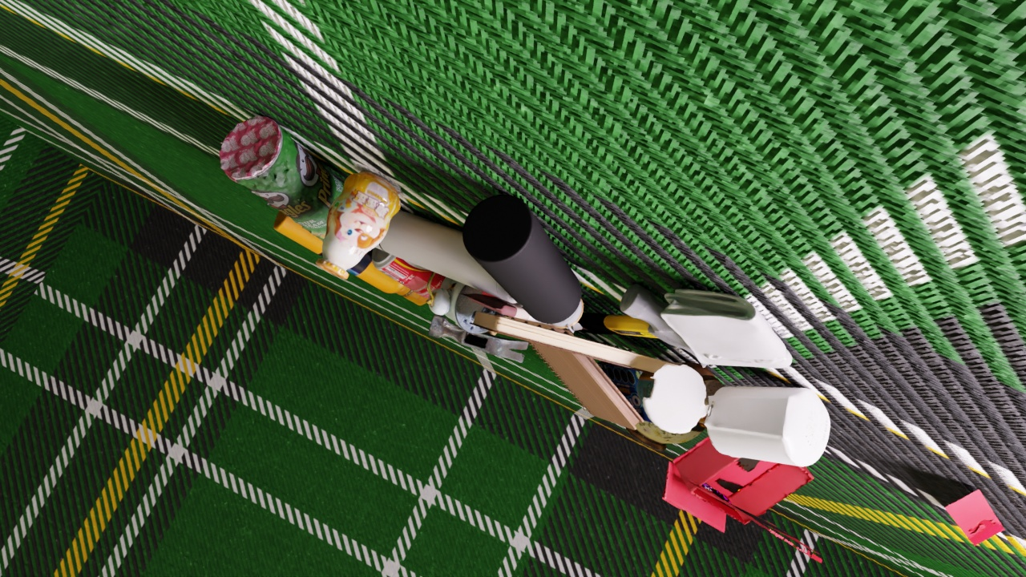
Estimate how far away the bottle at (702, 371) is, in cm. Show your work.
Edges: (637, 379), (723, 384)
Actual size ~ 10.3 cm
Size in the image = sqrt((723 - 637)**2 + (384 - 379)**2) = 86 px
Focal length ~ 740 px
Distance = focal length * actual size / size in the image = 740 * 10.3 / 86 = 88.6 cm
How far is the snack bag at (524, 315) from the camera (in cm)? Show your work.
Edges: (464, 296), (584, 307)
Actual size ~ 13.2 cm
Size in the image = sqrt((584 - 464)**2 + (307 - 296)**2) = 121 px
Distance = focal length * actual size / size in the image = 740 * 13.2 / 121 = 80.7 cm
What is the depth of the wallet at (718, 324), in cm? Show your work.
Edges: (665, 295), (791, 363)
Actual size ~ 11.9 cm
Size in the image = sqrt((791 - 665)**2 + (363 - 295)**2) = 143 px
Distance = focal length * actual size / size in the image = 740 * 11.9 / 143 = 61.6 cm
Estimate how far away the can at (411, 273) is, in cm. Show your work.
Edges: (371, 258), (440, 288)
Actual size ~ 9.8 cm
Size in the image = sqrt((440 - 371)**2 + (288 - 258)**2) = 75 px
Distance = focal length * actual size / size in the image = 740 * 9.8 / 75 = 96.7 cm
